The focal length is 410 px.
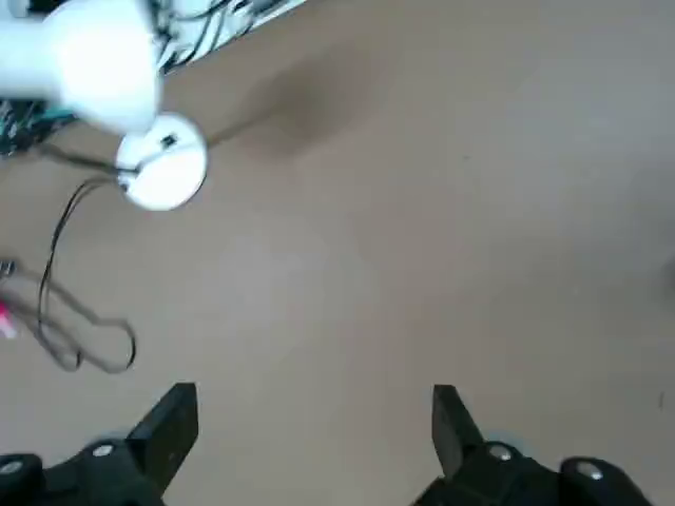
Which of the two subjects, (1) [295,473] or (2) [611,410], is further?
(1) [295,473]

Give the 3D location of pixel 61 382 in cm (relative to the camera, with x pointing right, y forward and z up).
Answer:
(-44.1, 64.4, -19.6)

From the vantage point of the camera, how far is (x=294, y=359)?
1.932 ft

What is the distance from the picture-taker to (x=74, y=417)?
2.108 ft

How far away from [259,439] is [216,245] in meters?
0.293

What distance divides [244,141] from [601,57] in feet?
1.603

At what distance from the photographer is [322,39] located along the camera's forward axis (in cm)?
57.2

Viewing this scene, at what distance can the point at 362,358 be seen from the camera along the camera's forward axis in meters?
0.575

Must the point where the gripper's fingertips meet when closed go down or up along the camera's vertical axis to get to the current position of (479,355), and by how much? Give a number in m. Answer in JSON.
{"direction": "down", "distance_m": 0.081}

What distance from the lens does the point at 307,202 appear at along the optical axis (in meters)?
0.581

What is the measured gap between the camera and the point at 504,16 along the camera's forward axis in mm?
537

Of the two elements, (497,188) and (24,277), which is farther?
(24,277)

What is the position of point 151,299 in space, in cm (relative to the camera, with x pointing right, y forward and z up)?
(-28.5, 61.9, -6.2)

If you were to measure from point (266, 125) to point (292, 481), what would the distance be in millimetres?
517

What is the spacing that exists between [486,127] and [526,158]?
0.221ft

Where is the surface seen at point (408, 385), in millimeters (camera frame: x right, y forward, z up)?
(96, 567, -175)

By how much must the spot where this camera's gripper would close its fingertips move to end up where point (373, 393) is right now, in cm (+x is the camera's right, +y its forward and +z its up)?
(5.7, 41.8, -13.9)

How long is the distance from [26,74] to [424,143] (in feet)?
1.414

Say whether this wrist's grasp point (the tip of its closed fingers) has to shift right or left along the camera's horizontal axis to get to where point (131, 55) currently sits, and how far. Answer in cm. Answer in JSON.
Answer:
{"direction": "left", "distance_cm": 14.6}

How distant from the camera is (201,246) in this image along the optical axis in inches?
23.81

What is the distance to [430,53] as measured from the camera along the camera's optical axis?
21.70 inches

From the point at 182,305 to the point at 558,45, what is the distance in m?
0.631

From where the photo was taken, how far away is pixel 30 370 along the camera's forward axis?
65.2 centimetres

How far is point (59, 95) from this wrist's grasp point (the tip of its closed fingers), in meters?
0.313
